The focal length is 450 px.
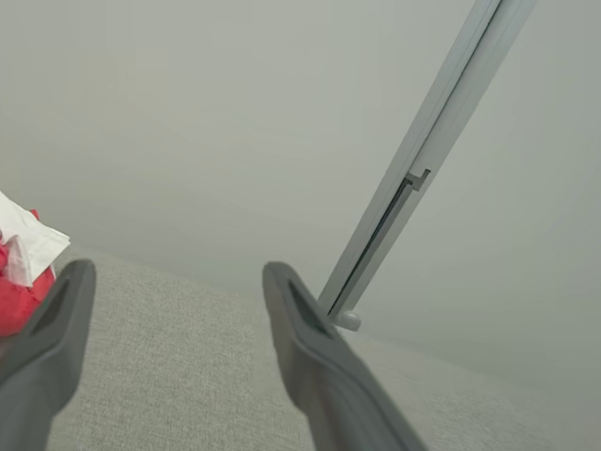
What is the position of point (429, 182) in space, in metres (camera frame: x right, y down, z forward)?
(0.184, -0.062, 0.722)

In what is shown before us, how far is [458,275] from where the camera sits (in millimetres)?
786

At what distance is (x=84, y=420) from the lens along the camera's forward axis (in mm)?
227

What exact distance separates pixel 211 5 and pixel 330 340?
0.609 metres

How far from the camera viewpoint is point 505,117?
27.43 inches

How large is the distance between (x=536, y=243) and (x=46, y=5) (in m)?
0.799

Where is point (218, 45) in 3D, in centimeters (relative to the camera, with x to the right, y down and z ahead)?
(-11.1, -24.5, 61.0)

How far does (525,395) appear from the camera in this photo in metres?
0.512

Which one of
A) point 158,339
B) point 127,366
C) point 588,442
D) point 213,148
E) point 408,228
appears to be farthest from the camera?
point 408,228

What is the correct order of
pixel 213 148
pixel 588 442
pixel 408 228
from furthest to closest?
pixel 408 228
pixel 213 148
pixel 588 442

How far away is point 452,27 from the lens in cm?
64.6

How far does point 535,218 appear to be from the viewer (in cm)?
75.9

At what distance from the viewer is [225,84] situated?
2.067ft

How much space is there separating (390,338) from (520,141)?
0.365m

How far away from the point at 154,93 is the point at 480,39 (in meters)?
0.443

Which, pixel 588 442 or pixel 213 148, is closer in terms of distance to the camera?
pixel 588 442

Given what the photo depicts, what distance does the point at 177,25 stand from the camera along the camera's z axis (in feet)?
1.945

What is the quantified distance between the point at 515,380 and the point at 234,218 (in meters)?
0.582

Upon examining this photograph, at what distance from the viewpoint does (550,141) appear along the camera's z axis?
0.716 metres

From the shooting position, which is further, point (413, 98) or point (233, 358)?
point (413, 98)

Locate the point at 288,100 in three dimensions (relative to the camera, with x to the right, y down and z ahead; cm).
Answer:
(-1.8, -17.5, 65.0)

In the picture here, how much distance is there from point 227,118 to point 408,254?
14.05 inches
